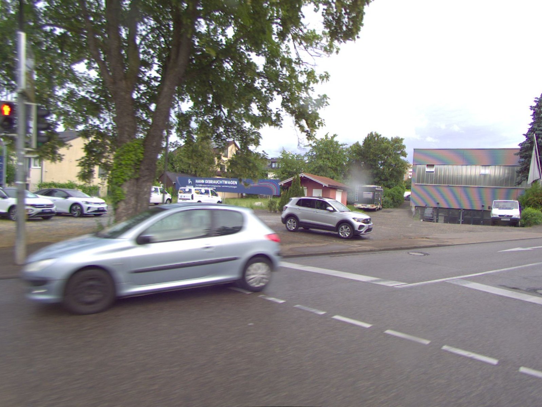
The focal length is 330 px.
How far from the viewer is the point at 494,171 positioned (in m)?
38.1

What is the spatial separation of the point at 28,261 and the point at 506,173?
44622 millimetres

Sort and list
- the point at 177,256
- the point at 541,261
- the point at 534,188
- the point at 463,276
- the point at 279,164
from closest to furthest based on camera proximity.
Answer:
the point at 177,256, the point at 463,276, the point at 541,261, the point at 534,188, the point at 279,164

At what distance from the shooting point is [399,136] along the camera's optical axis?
61193 mm

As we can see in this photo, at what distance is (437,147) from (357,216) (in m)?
32.6

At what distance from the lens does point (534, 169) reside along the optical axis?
101 ft

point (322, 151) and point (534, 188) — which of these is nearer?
point (534, 188)

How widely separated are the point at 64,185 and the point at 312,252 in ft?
115

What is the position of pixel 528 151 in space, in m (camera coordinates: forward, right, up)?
(31.26, 24.92, 4.83)

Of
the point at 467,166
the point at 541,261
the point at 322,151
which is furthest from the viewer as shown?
the point at 322,151

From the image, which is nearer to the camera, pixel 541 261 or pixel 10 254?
pixel 10 254

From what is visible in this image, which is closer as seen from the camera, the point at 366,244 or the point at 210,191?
the point at 366,244

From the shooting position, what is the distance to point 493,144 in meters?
38.0

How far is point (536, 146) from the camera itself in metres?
31.9

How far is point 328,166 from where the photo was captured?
163 ft

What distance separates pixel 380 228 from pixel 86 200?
1653cm

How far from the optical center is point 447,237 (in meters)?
13.6

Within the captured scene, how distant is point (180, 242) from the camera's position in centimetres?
496

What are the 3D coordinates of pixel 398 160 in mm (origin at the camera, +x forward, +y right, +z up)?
(58778, 22819, 7403)

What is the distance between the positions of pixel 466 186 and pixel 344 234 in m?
32.9

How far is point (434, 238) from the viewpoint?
12.8 meters

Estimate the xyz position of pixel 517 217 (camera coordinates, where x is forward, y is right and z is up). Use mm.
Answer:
(26716, 20365, -1124)

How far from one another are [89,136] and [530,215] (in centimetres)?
3094
